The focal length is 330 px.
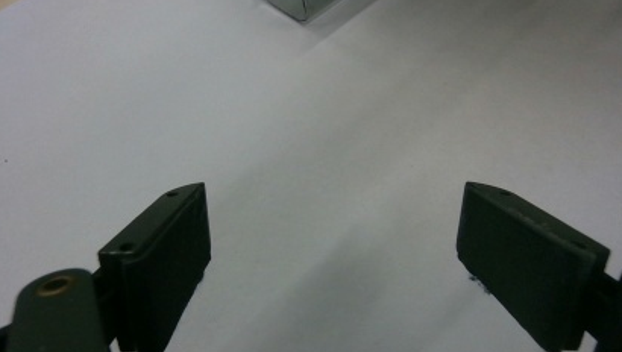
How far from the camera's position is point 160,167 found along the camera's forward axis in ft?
0.61

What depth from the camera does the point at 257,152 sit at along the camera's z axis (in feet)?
0.59

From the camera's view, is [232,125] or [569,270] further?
[232,125]

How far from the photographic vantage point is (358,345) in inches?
4.97

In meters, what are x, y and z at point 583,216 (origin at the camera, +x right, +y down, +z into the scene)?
(0.113, 0.017, 0.136)

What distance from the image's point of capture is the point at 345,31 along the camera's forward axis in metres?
0.22

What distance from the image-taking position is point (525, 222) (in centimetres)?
7.4

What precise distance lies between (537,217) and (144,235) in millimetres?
88

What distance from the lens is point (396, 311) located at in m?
0.13

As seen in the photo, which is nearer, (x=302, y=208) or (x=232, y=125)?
(x=302, y=208)

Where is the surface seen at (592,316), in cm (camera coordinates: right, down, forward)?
(5.6, 2.8, 6.5)

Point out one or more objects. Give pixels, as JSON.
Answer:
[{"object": "box", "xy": [305, 6]}]

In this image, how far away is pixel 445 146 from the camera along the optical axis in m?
0.16

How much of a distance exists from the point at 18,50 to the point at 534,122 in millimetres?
380

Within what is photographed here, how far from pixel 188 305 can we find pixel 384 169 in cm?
11.0

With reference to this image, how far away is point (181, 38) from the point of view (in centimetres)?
24.3

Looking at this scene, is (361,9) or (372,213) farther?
(361,9)

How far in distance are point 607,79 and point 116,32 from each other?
32.9 cm
